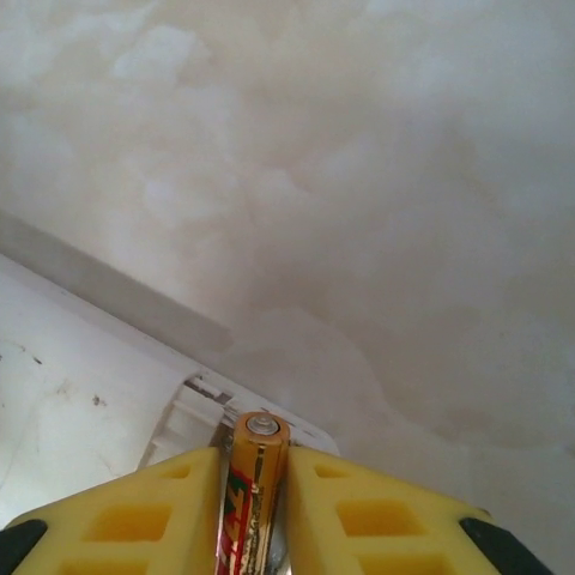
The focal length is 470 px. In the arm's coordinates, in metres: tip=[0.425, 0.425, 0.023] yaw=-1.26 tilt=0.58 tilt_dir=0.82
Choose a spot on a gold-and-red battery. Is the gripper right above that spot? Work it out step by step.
Gold-and-red battery: at (259, 437)
Where the gripper would land: (256, 470)
Error right in the image ≈ 0.004 m
Error up in the image ≈ 0.009 m
Image right, in the arm's axes = (cos(yaw), sin(yaw)) = (cos(-1.26), sin(-1.26)) = (0.306, -0.952)
Image up, in the arm's axes = (-sin(yaw), cos(yaw)) = (0.952, 0.306)
Move = error right × image right + error up × image up = 0.004 × (0.306, -0.952) + 0.009 × (0.952, 0.306) = (0.010, -0.001) m
New position = tip + move = (0.425, 0.425) + (0.010, -0.001) = (0.435, 0.424) m
Distance to move = √(0.010² + (-0.001)²) = 0.010 m
Lined up (within 0.02 m)? 0.010 < 0.02, so yes
